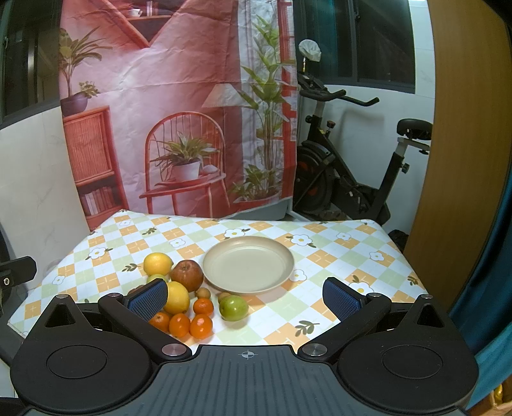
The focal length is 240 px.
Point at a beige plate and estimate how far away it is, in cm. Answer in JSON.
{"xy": [249, 284], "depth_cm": 46.7}
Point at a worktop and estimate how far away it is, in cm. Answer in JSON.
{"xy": [320, 256], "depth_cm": 54.7}
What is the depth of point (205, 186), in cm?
120.2
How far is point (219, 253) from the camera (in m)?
0.549
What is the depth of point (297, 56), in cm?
151.9
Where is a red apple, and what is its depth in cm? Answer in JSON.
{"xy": [187, 275], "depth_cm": 43.4}
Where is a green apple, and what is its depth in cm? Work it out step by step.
Pixel: (234, 308)
Opposite edges: (219, 311), (248, 305)
Span in the image = √((248 - 219)² + (311 - 305)²) = 30 px
Real span ≈ 4.9 cm
Depth = focal length × real span / span in the image = 240 × 4.9 / 30 = 39.2 cm
